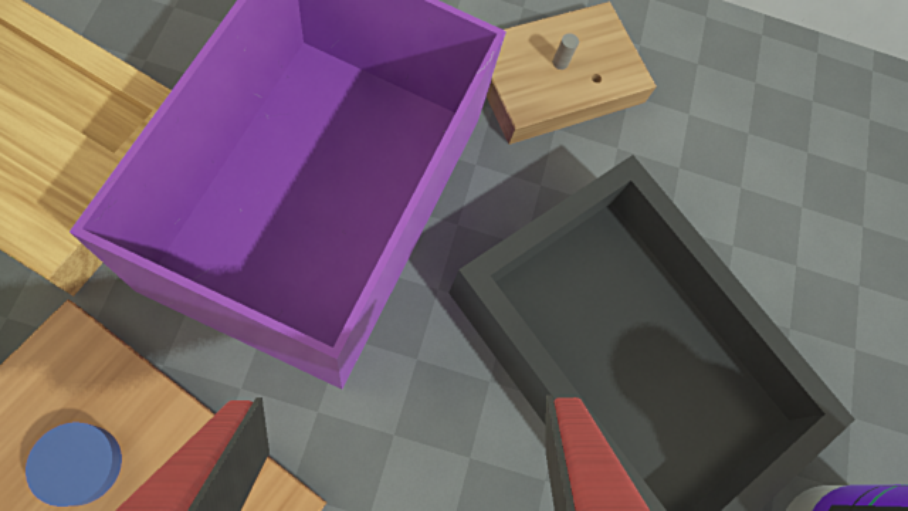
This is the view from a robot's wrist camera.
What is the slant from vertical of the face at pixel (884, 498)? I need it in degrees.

~0°

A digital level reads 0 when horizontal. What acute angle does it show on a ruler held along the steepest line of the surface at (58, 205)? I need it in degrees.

~0°

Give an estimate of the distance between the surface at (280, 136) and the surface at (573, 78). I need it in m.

~0.12 m

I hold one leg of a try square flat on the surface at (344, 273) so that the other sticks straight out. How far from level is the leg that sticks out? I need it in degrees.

~90°

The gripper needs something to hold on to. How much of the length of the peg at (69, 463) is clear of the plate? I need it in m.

~0.01 m

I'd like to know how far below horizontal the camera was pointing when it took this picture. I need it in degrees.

~69°

